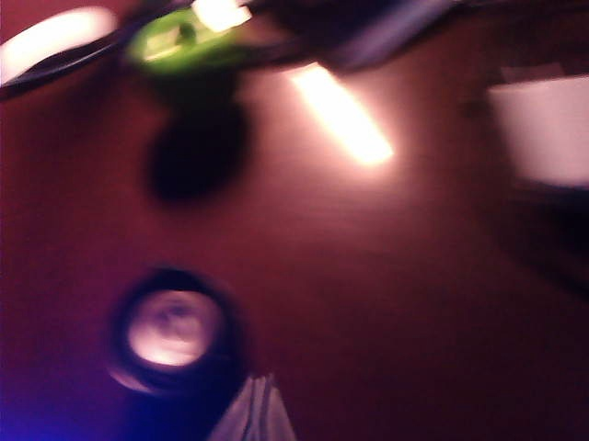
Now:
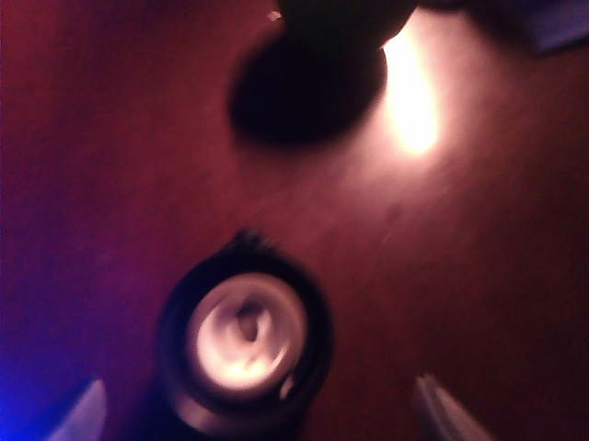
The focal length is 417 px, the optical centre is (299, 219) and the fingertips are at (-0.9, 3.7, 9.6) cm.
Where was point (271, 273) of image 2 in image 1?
[184, 288]
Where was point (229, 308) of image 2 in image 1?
[160, 315]
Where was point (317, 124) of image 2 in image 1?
[210, 175]
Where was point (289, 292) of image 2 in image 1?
[200, 298]
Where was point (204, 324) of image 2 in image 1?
[142, 329]
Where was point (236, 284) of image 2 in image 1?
[160, 300]
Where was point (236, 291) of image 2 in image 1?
[162, 305]
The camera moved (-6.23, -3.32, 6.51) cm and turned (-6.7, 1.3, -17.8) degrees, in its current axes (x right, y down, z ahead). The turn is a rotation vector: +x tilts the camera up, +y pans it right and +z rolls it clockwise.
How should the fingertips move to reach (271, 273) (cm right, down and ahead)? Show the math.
In image 1: (184, 288)
Lens distortion: small
Without the rotation = (184, 288) rotated by (6.7, -1.3, 17.8) degrees = (167, 200)
Parallax in x = 167 - 271 = -104 px
Pixels from centre = 167 - 299 = -132 px
Depth = (focal length * move right - pixels from centre * move ahead) / parallax = (417 * (-6.23) - (-132) * 6.51) / (-104) = (-2597.91 - (-859.32)) / (-104) = -1738.59 / (-104) = 16.7 cm
Right of the camera = (x - centre x) * depth / focal length = (271 - 299) * 16.7 / 417 = -1.1 cm
Down from the camera = (y - centre y) * depth / focal length = (273 - 219) * 16.7 / 417 = 2.2 cm
From the fingertips = (right, down, depth) - fingertips = (-1.1, 2.2, 16.7) - (-0.9, 3.7, 9.6) = (-0.2, -1.5, 7.1) cm
Is that point where the fingertips would close? no
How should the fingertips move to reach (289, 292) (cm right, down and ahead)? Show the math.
In image 1: (200, 298)
Lens distortion: small
Without the rotation = (200, 298) rotated by (6.7, -1.3, 17.8) degrees = (179, 214)
Parallax in x = 179 - 289 = -110 px
Pixels from centre = 179 - 299 = -120 px
Depth = (focal length * move right - pixels from centre * move ahead) / parallax = (417 * (-6.23) - (-120) * 6.51) / (-110) = (-2597.91 - (-781.2)) / (-110) = -1816.71 / (-110) = 16.5 cm
Right of the camera = (x - centre x) * depth / focal length = (289 - 299) * 16.5 / 417 = -0.4 cm
Down from the camera = (y - centre y) * depth / focal length = (292 - 219) * 16.5 / 417 = 2.9 cm
From the fingertips = (right, down, depth) - fingertips = (-0.4, 2.9, 16.5) - (-0.9, 3.7, 9.6) = (0.5, -0.8, 6.9) cm
Is that point where the fingertips would close? no
